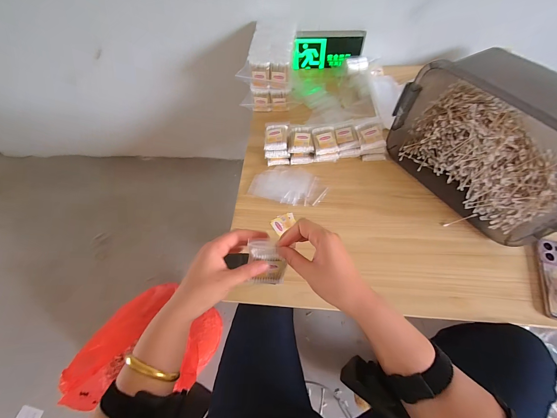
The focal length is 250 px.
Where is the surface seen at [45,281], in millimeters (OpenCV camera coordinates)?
(-1054, 327, 1144)

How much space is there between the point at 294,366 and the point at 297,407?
7.1 cm

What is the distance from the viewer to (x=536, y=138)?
20.97 inches

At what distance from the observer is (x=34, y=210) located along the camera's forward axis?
133.4cm

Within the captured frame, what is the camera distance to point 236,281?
0.329 m

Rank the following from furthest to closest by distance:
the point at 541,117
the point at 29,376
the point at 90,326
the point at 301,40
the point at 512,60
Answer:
the point at 90,326 > the point at 29,376 > the point at 301,40 > the point at 512,60 > the point at 541,117

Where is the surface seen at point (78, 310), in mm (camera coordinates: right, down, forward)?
(-921, 466, 1163)

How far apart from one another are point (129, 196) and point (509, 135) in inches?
62.27

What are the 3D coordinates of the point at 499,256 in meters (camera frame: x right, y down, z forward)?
(0.479, 0.104, 0.545)

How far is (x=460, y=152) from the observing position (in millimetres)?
595

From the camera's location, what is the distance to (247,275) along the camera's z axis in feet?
1.096

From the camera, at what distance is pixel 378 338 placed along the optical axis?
27.4 centimetres

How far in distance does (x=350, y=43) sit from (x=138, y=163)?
122.3 cm

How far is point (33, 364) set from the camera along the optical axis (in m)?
0.998

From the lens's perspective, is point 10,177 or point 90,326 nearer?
point 90,326

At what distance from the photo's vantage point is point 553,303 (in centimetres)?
48.0

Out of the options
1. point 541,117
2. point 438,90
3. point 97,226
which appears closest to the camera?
point 541,117

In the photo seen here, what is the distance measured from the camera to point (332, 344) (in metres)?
0.911

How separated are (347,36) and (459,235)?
667 millimetres

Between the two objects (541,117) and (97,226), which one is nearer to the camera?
(541,117)

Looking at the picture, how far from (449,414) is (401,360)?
0.188 feet

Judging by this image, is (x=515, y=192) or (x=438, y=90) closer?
(x=515, y=192)

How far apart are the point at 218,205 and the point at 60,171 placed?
0.896 metres
